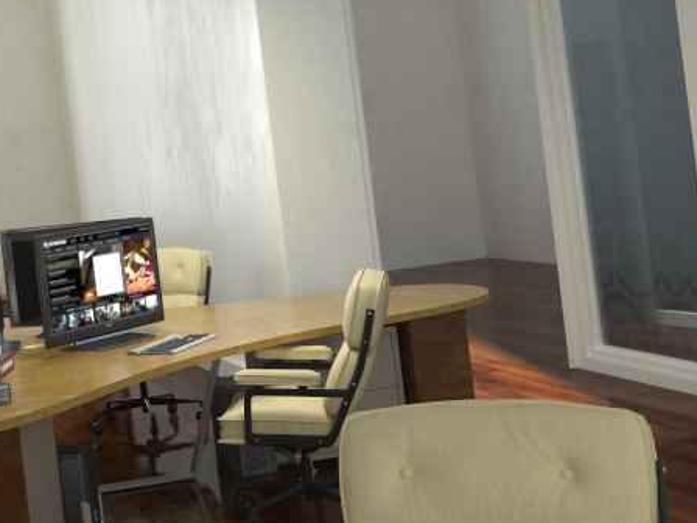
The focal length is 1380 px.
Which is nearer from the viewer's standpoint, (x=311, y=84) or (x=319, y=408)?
(x=319, y=408)

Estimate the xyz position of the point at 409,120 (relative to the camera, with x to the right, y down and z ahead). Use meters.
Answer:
(0.67, -1.60, 16.03)

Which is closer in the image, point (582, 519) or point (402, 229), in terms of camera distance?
point (582, 519)

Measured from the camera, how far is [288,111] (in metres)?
8.22

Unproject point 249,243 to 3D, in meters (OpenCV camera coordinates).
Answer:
(-0.63, -0.11, 8.87)

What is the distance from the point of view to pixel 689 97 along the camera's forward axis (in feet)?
24.7

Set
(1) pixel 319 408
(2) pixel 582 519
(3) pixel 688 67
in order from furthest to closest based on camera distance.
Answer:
1. (3) pixel 688 67
2. (1) pixel 319 408
3. (2) pixel 582 519

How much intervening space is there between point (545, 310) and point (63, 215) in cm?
551

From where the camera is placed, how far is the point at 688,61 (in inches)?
295

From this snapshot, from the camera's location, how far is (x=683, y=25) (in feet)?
24.5

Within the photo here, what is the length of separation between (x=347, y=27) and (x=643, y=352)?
2503 mm

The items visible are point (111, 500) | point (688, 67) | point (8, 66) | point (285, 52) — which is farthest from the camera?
point (8, 66)

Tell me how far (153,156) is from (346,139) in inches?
119

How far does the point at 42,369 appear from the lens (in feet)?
19.0

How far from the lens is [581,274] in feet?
29.0

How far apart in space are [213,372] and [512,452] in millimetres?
4108

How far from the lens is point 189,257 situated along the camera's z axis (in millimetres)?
8235

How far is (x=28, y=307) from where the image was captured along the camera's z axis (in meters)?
6.93

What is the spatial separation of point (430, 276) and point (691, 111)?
24.9 ft

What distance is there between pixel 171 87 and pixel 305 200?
2.31 metres

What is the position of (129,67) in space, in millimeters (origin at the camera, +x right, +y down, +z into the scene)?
(-1793, -1601, 11309)

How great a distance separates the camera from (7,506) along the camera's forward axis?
483 centimetres

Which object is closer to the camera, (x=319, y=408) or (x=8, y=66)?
(x=319, y=408)
